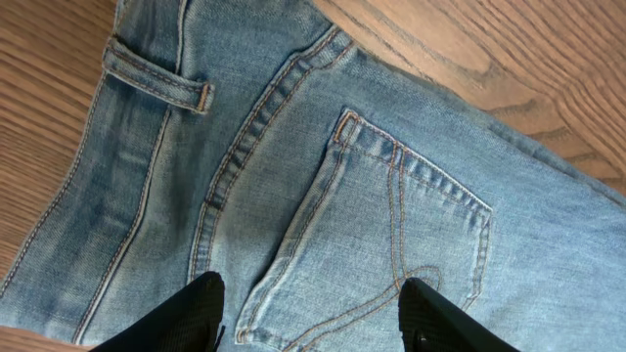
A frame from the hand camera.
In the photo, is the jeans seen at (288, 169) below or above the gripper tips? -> above
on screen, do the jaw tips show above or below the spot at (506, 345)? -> above
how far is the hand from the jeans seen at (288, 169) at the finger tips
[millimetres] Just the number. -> 57
